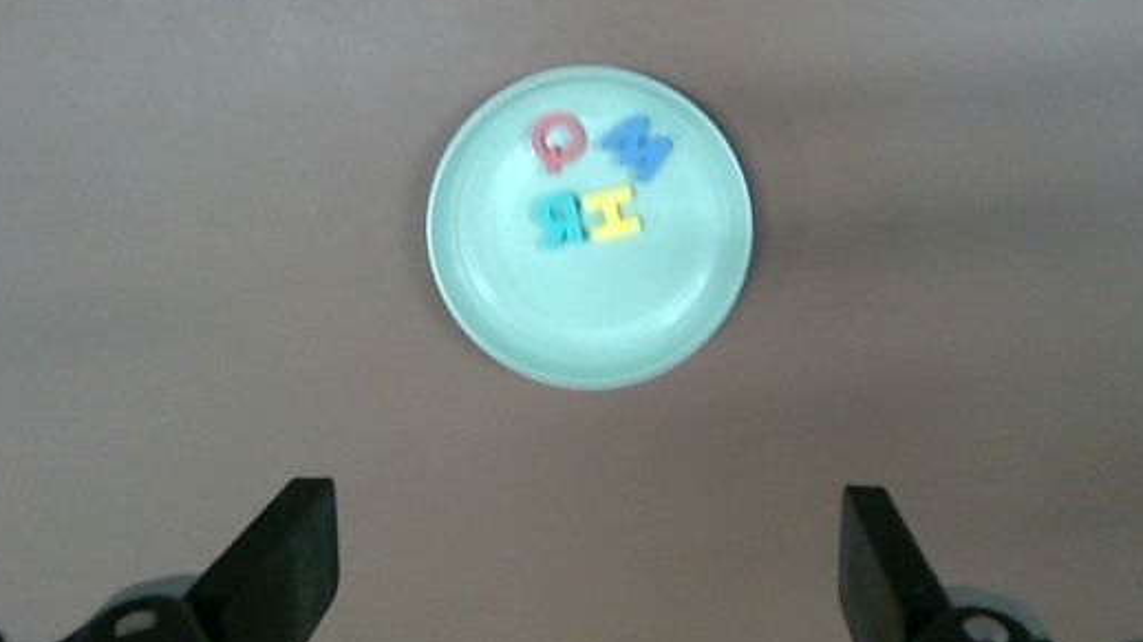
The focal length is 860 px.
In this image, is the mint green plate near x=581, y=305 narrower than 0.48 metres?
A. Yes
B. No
A.
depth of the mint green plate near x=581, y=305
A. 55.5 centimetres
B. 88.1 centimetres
A.
